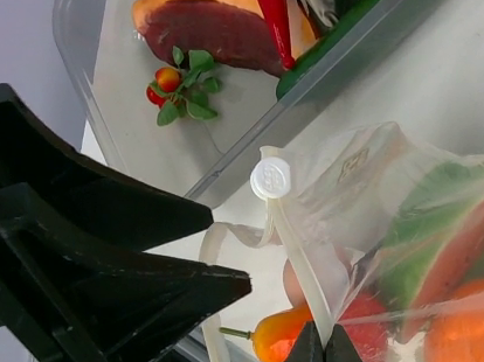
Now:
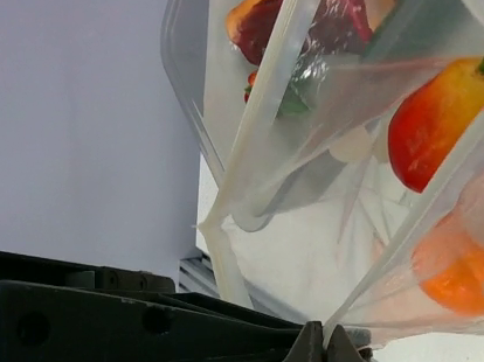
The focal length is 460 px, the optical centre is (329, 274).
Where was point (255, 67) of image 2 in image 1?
[165, 64]
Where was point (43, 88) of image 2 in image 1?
out of view
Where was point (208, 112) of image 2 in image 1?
[105, 100]
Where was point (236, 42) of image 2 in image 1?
[142, 33]
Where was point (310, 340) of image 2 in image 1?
on the gripper
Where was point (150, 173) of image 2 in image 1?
hidden
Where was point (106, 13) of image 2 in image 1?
out of view
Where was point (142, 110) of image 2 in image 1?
[15, 79]
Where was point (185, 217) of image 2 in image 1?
hidden
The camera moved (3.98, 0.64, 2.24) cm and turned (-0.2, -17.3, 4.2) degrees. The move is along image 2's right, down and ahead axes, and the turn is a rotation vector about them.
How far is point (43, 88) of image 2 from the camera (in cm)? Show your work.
In image 1: out of view, so can't triangulate
Depth ≈ 56.6 cm
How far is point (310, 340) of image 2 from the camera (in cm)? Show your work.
In image 1: it moves with the camera, so can't triangulate
Depth ≈ 12.6 cm
